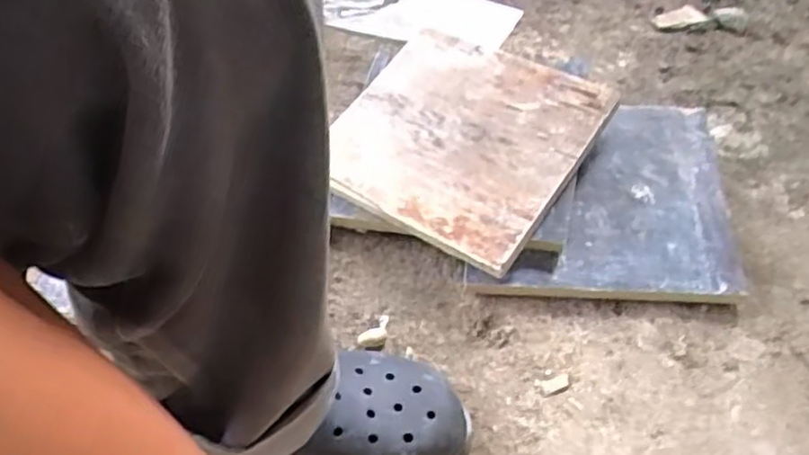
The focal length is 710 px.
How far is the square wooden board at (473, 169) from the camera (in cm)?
74.1
